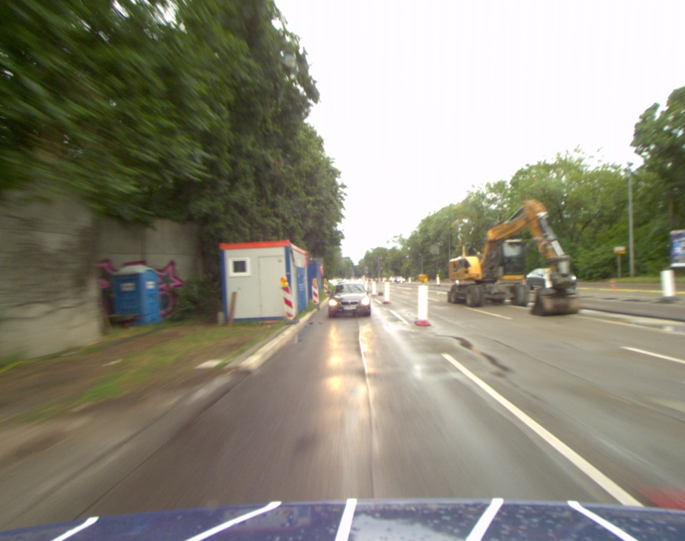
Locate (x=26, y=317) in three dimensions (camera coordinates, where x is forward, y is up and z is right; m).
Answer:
(9.18, -1.01, -6.59)

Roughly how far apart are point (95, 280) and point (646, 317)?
53.7 feet

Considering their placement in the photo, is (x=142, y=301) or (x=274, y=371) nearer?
(x=274, y=371)

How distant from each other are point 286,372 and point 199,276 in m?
11.9

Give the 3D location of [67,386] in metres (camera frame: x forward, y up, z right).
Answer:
(7.62, -2.04, -4.80)

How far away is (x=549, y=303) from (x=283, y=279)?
29.7ft

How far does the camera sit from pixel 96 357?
9780 millimetres

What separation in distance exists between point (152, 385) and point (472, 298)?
50.8 ft

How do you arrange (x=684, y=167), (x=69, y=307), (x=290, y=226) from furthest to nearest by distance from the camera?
(x=684, y=167)
(x=290, y=226)
(x=69, y=307)

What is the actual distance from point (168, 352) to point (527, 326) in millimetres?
10041

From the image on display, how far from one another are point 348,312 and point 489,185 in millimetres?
60622

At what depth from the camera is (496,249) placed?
66.9 feet

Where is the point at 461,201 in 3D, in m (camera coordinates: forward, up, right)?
(75.31, 11.85, 21.03)

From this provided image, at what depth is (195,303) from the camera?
1772 cm

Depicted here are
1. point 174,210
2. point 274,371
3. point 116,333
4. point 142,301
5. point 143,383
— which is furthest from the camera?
point 174,210

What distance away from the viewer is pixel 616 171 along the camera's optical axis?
149 feet

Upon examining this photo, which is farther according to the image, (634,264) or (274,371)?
(634,264)

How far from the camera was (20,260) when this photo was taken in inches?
359

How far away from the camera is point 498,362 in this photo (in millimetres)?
8143

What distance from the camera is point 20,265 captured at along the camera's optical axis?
9115mm

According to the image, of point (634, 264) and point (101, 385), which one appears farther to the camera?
point (634, 264)

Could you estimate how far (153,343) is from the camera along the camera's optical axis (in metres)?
11.9

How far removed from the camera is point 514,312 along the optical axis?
1690cm
